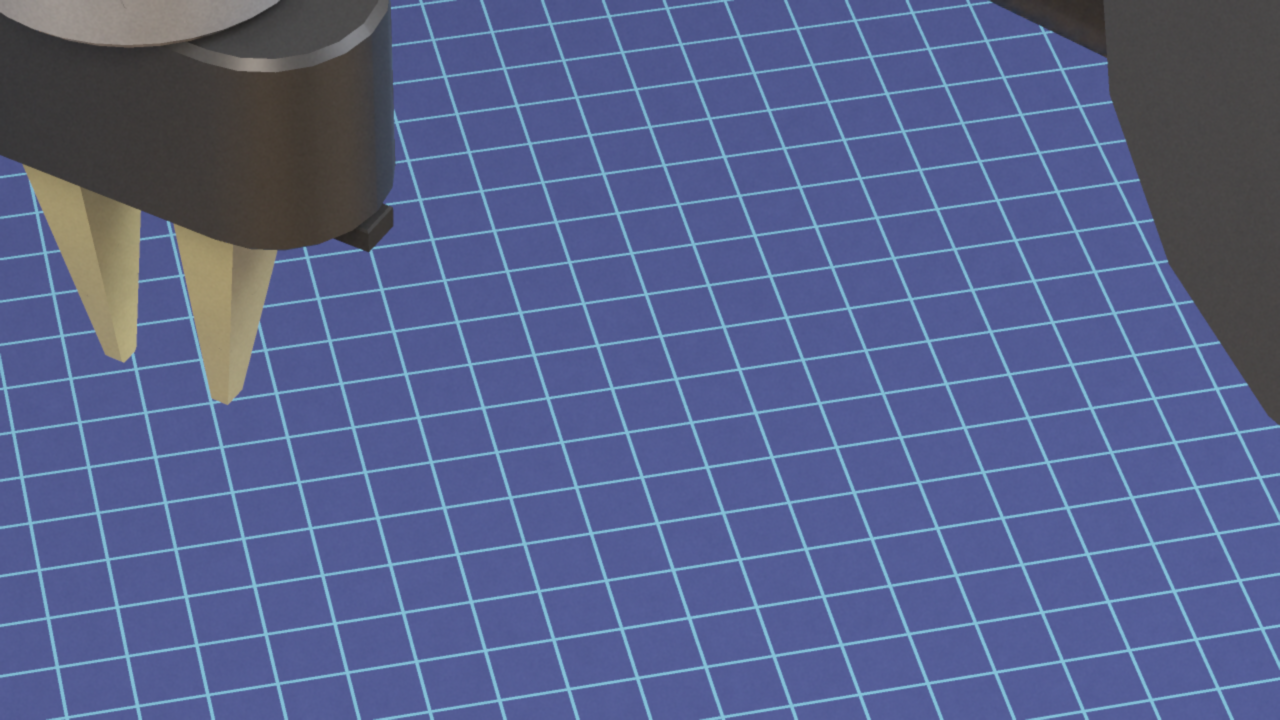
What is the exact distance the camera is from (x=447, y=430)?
7.056 feet

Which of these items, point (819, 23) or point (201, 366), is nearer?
point (201, 366)

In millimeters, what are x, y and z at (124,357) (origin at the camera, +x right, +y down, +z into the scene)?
(-112, -1, 962)

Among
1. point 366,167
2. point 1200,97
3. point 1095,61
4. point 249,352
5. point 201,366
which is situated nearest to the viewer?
point 1200,97

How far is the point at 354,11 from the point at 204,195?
0.161 feet

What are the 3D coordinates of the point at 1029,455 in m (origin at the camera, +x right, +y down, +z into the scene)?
(0.188, 0.046, 2.142)

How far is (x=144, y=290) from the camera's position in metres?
2.225

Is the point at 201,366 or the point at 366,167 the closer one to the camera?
the point at 366,167

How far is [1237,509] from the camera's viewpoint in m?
2.115

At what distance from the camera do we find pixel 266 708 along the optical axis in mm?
2013

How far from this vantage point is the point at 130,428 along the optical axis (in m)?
2.149

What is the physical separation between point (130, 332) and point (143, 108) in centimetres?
9.9

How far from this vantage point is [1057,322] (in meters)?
2.214

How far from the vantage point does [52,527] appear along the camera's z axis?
209.8 cm

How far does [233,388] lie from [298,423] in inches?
47.49

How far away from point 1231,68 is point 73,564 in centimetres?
162.9

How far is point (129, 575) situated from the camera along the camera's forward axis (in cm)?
207.5

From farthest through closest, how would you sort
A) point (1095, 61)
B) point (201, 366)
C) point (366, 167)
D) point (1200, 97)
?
point (1095, 61) → point (201, 366) → point (366, 167) → point (1200, 97)

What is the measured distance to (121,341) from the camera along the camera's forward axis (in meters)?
0.958

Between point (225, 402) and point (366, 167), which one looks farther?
point (225, 402)

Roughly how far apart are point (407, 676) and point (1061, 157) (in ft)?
1.635

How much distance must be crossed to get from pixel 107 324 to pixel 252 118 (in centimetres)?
10.7

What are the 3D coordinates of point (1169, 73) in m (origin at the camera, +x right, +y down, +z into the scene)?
(0.060, -0.032, 0.500)
